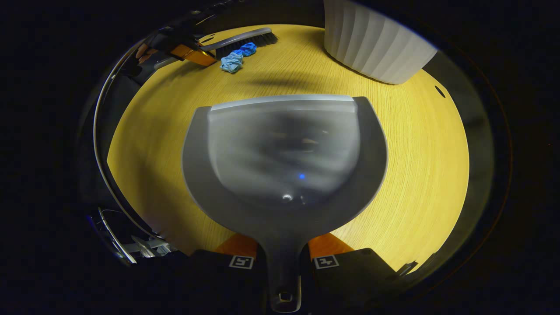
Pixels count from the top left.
Which has the larger depth value, the point at (174, 167) or the point at (200, 78)? The point at (200, 78)
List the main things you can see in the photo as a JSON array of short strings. ["grey dustpan", "dark-bristled brush", "crumpled blue scraps", "light grey ribbed bin", "wooden tabletop", "gripper fingers with square markers"]
Range to the dustpan at (284, 153)? 150mm
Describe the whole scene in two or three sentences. A gripper with orange parts and square black-and-white markers is at the handle of a grey dustpan over a light, wood-grained table. Beyond the dustpan are some crumpled blue scraps, a brush with dark bristles and a pale ribbed container. The surroundings are dark, and the wide-angle lens gives the view a rounded edge.
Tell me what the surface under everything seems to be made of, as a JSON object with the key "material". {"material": "wood or wood-effect laminate"}
how far past the point at (173, 218) is the point at (203, 71), depth-wise 47mm
Now find how far the point at (173, 218) is from the dustpan at (284, 153). 193mm
